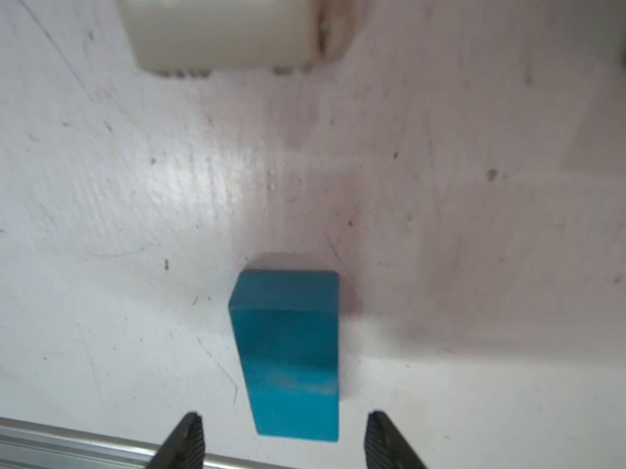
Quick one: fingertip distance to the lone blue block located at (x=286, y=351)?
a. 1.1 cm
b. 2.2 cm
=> b
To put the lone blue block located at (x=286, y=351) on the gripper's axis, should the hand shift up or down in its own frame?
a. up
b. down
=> a
